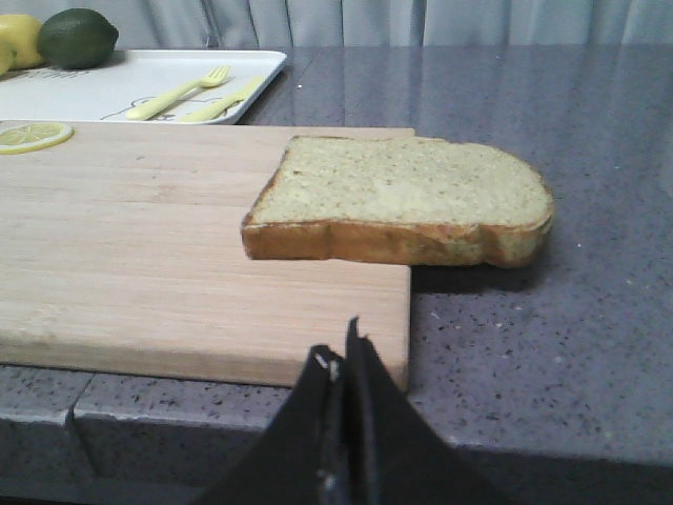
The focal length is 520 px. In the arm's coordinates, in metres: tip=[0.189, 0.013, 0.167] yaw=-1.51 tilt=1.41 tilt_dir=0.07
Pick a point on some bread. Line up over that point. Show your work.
Bread: pixel (405, 200)
Going straight down, the gripper lands: below the picture
Offset right in the picture ≈ 0.031 m
Offset up in the picture ≈ 0.142 m
Picture right, in the arm's axes = (cos(yaw), sin(yaw)) = (cos(-1.51), sin(-1.51)) = (0.061, -0.998)
Picture up, in the arm's axes = (-sin(yaw), cos(yaw)) = (0.998, 0.061)
Move = offset right * picture right + offset up * picture up = 0.031 * (0.061, -0.998) + 0.142 * (0.998, 0.061) = (0.144, -0.022) m
Goal = tip + move = (0.189, 0.013) + (0.144, -0.022) = (0.333, -0.009) m
Distance to move = sqrt(0.144^2 + (-0.022)^2) = 0.146 m
Lined up before the move (within 0.02 m)? 0.146 >= 0.02, so no
